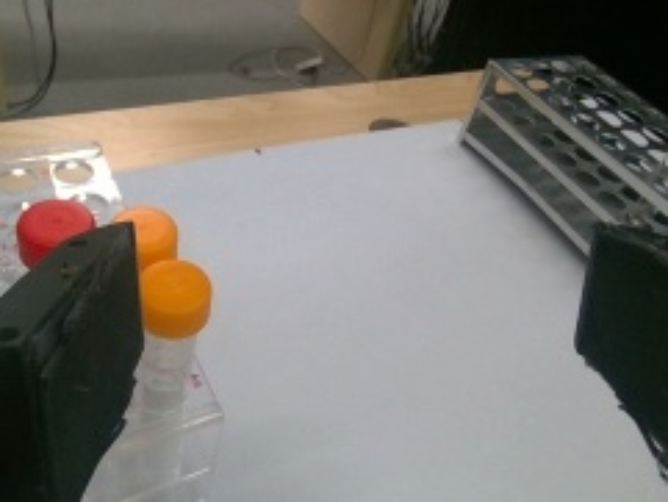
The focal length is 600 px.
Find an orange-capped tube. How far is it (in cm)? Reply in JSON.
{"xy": [153, 223], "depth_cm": 18.0}
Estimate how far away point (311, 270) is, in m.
0.355
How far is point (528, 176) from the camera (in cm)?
44.1
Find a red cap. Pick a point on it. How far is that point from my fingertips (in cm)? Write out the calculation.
Where the fingertips would meet: at (352, 260), depth ~ 11.2 cm
Red cap: at (51, 220), depth ~ 16.4 cm
Ahead = object depth - fingertip depth = 16.4 - 11.2 = 5.2 cm
Right of the fingertips ~ -7.7 cm
Down from the fingertips ~ -1.0 cm
Total distance = sqrt(ahead**2 + right**2 + down**2) = sqrt(5.2**2 + (-7.7)**2 + (-1.0)**2) = 9.3 cm
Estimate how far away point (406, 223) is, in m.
0.404
